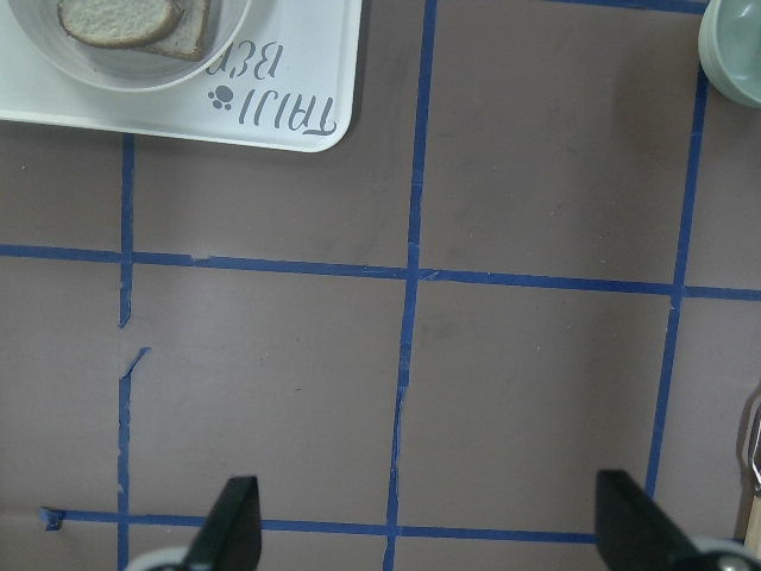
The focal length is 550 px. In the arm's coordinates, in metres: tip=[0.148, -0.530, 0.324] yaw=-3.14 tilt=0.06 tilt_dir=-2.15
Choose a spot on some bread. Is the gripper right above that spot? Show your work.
Bread: pixel (99, 23)
Spot straight below the gripper: (386, 328)
Error right in the image: about -0.212 m
Error up in the image: about 0.244 m
Image right, in the arm's axes = (cos(yaw), sin(yaw)) = (cos(-3.14), sin(-3.14)) = (-1.000, -0.002)
Image up, in the arm's axes = (-sin(yaw), cos(yaw)) = (0.002, -1.000)
Move = error right * image right + error up * image up = -0.212 * (-1.000, -0.002) + 0.244 * (0.002, -1.000) = (0.212, -0.244) m
New position = tip + move = (0.148, -0.530) + (0.212, -0.244) = (0.360, -0.774) m
Length of the move = sqrt(0.212^2 + (-0.244)^2) = 0.323 m
Lined up (within 0.02 m)? 0.323 >= 0.02, so no
